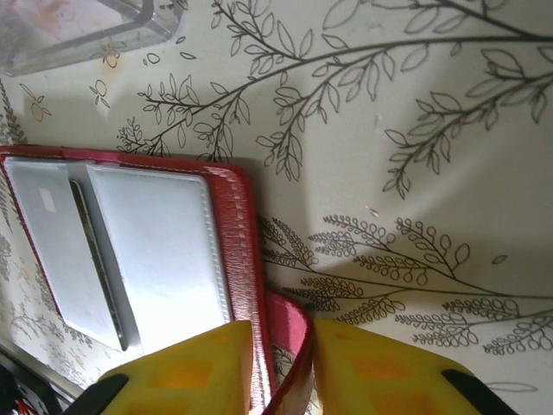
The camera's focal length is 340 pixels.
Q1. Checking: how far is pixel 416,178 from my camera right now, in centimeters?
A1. about 7.2 cm

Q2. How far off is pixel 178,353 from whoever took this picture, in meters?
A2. about 0.072 m

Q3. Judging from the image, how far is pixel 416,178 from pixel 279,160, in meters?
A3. about 0.034 m

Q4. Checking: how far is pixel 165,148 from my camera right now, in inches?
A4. about 4.3 in

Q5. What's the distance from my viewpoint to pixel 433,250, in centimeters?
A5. about 7.6 cm

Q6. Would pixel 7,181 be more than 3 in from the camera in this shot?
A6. yep

